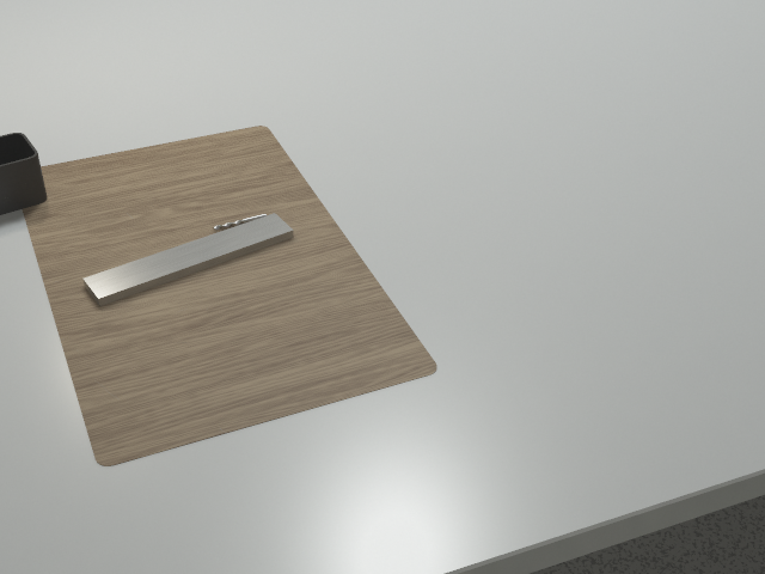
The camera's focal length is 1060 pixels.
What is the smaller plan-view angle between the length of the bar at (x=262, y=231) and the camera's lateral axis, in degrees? 34 deg
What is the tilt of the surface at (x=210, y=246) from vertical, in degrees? 90 deg
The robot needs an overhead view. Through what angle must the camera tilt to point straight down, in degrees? 53 deg
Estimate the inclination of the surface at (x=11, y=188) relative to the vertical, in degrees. 0 deg
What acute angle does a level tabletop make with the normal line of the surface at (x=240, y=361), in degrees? 90 deg
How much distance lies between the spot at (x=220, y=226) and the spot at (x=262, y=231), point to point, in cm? 4 cm
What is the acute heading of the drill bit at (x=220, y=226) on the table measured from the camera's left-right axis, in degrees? 26 deg
